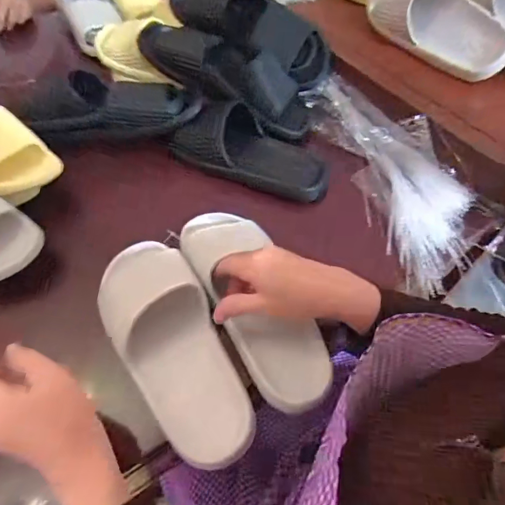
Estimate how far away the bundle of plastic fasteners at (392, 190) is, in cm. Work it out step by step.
Opposite edges: (322, 80), (442, 291)
Physical size ≈ 35.9 cm
Size in pixels = sqrt((442 - 322)^2 + (291 - 80)^2) = 243 px
Focal length ≈ 390 px
Depth = focal length * physical size / size in pixels = 390 * 35.9 / 243 = 57.6 cm
